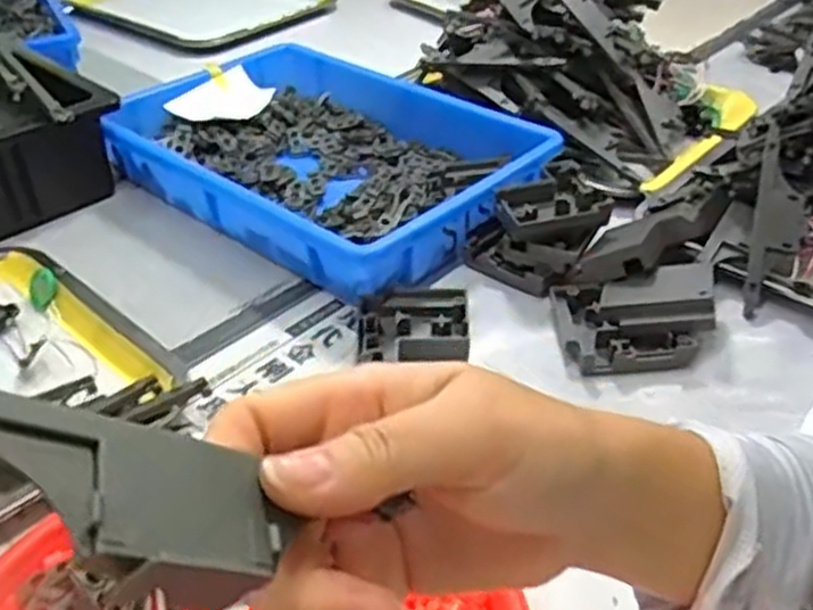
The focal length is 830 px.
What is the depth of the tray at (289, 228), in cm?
72.6
